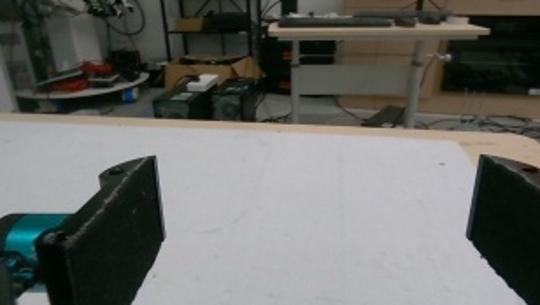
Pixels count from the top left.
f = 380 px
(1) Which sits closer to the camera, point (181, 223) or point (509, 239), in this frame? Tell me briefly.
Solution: Depth-wise, of point (181, 223) and point (509, 239), the nearer is point (509, 239).
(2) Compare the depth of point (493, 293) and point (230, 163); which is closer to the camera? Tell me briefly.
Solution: Between point (493, 293) and point (230, 163), the lens is nearest to point (493, 293).
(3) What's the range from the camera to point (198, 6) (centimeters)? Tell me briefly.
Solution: Point (198, 6) is at a depth of 339.3 centimeters.
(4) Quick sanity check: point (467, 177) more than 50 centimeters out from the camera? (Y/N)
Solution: N.
